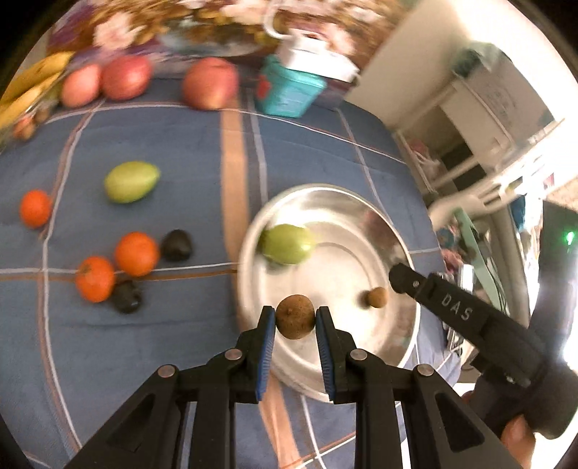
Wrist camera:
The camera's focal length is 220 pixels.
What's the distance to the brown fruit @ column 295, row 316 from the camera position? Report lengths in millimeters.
117mm

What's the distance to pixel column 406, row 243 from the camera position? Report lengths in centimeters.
33.7cm

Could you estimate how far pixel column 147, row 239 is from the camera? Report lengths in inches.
5.8in

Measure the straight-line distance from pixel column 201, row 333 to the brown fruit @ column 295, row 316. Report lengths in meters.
0.096m

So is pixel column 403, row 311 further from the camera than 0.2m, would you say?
Yes

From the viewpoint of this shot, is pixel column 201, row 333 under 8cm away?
No

